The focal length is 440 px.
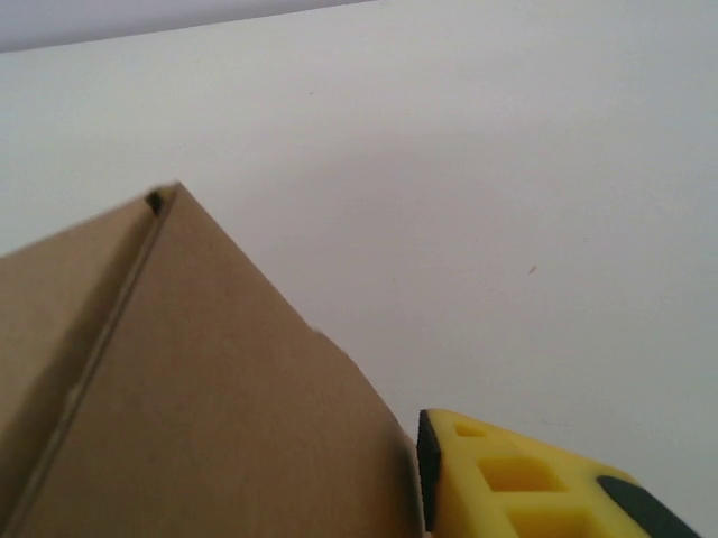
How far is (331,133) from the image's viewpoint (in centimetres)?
33.8

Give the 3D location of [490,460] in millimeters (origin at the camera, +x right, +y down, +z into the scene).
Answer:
(21, 31, 71)

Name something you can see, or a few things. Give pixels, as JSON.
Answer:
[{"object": "box", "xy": [201, 404]}]

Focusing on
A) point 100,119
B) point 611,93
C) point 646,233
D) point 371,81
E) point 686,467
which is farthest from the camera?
point 100,119

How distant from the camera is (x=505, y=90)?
0.32 m

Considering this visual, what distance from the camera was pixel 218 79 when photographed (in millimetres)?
393

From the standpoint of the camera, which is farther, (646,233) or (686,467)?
(646,233)

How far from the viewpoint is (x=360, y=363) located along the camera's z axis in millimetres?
257

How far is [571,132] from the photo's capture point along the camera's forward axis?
29.5 cm

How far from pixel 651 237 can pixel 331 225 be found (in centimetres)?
19.6

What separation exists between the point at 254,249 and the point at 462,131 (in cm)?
17.0

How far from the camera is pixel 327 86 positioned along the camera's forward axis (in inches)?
14.20

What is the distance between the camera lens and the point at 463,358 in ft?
0.81

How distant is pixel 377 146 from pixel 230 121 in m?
0.13

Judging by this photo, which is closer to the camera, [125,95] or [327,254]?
[327,254]

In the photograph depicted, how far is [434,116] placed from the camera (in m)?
0.33

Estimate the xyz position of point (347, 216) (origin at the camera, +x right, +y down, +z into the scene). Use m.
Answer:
(-0.010, -0.036, 0.303)

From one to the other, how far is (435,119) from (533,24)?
0.12 m
